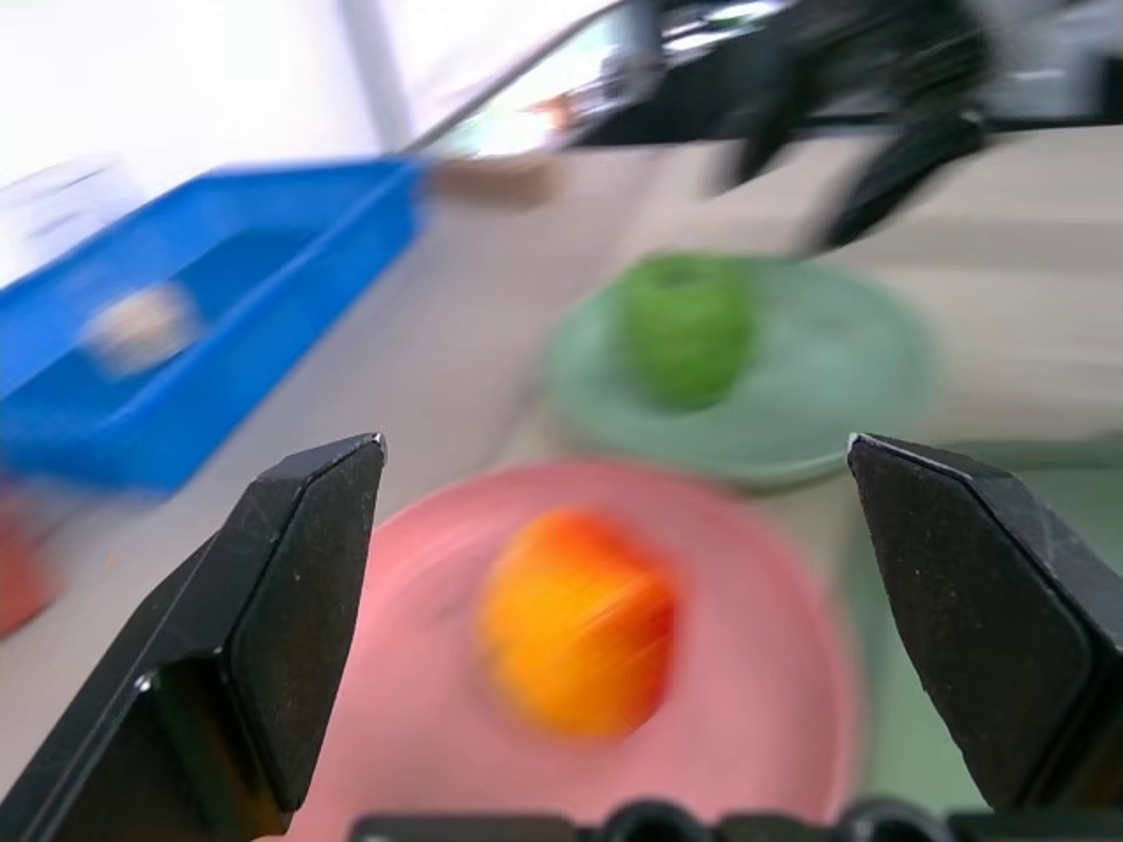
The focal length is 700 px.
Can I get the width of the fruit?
about 63 mm
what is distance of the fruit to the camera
about 201 mm
